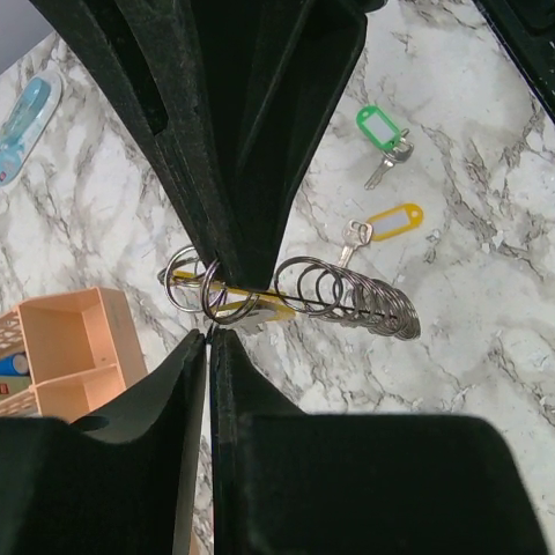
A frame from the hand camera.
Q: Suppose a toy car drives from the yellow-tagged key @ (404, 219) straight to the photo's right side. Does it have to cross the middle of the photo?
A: No
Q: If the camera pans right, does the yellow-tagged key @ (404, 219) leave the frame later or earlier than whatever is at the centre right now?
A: Later
